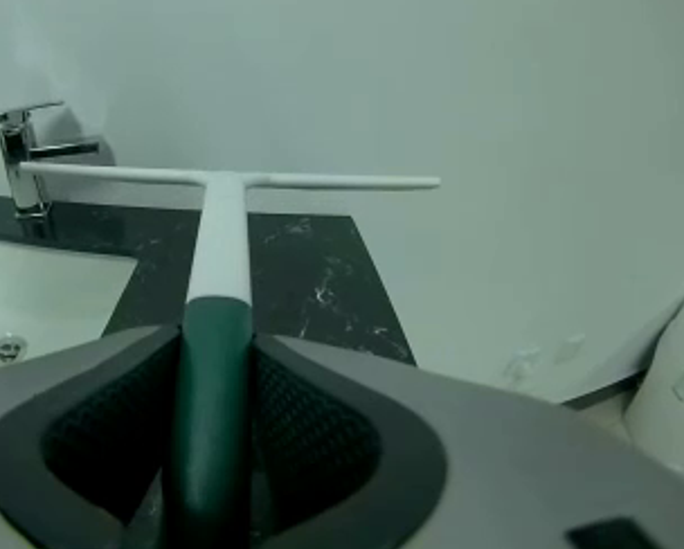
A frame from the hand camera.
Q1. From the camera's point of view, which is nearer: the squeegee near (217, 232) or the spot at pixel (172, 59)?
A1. Looks like the squeegee near (217, 232).

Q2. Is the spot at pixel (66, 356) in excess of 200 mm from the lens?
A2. no

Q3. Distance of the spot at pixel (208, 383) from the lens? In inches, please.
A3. Close to 4.0 in.

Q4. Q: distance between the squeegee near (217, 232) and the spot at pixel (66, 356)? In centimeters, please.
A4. Estimated: 7.4 cm.

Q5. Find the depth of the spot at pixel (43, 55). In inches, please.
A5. 10.7 in, roughly.

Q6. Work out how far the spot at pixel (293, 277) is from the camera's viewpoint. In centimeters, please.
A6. 38.9 cm from the camera.

